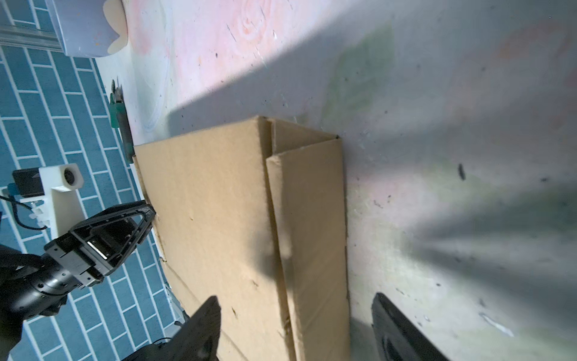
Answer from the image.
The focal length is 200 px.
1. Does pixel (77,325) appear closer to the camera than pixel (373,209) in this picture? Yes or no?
no
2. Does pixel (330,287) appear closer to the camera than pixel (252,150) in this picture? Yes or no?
no
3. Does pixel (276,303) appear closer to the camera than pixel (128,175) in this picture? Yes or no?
yes
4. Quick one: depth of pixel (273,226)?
92 mm
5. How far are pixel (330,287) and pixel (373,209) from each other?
50 mm
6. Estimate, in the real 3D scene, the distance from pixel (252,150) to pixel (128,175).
786 mm
